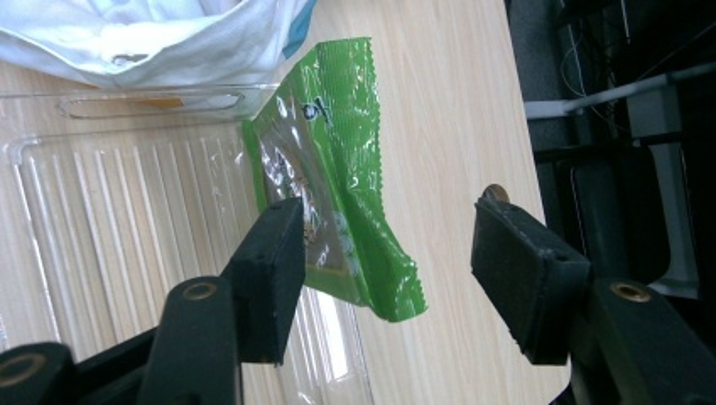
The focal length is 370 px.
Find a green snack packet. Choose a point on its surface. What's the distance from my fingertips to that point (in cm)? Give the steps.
Where the fingertips would meet: pixel (386, 223), depth ≈ 11.2 cm
Green snack packet: pixel (311, 132), depth ≈ 14.9 cm
Ahead = object depth − fingertip depth = 14.9 − 11.2 = 3.7 cm
Right of the fingertips ≈ -2.7 cm
Down from the fingertips ≈ -3.5 cm
Total distance = √(ahead² + right² + down²) = √(3.7² + (-2.7)² + (-3.5)²) = 5.8 cm
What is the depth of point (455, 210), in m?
0.371
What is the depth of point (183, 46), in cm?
15.7
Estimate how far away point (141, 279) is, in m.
0.232
